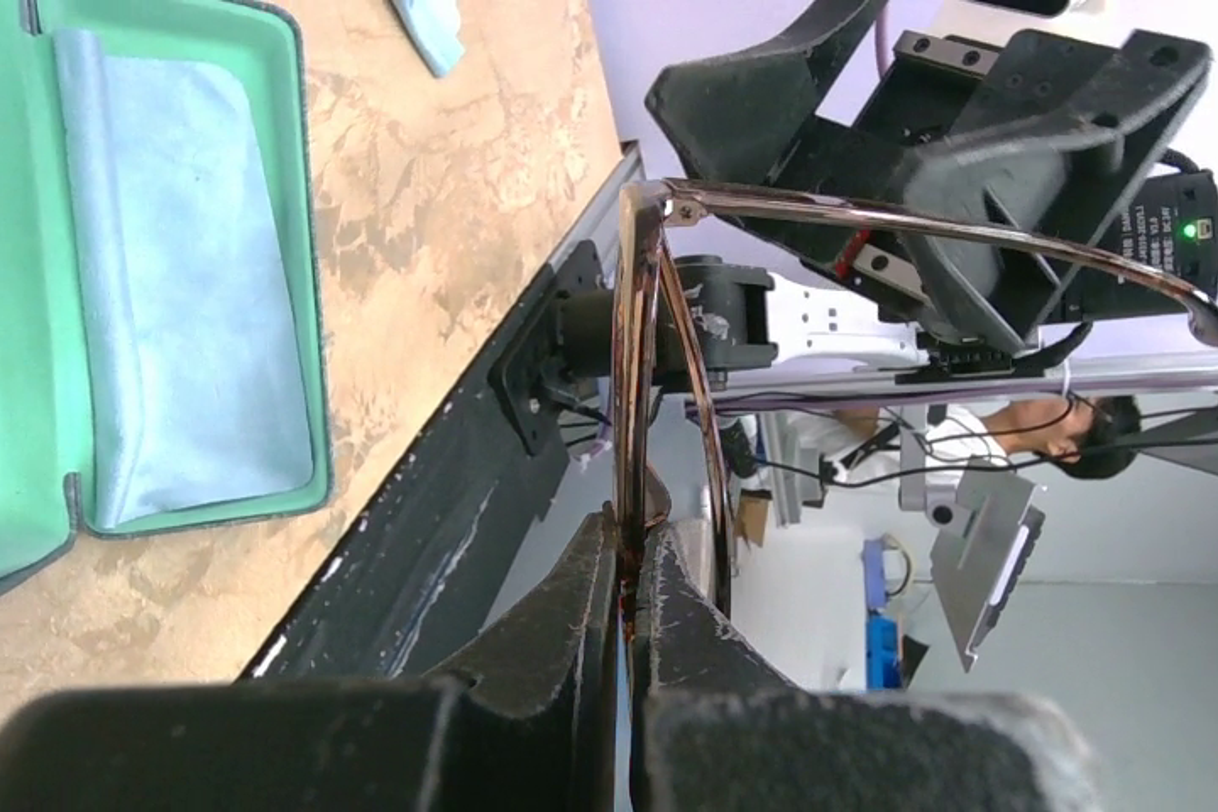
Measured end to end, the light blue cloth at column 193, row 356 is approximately 14 centimeters.
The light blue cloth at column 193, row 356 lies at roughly 23 centimeters from the camera.
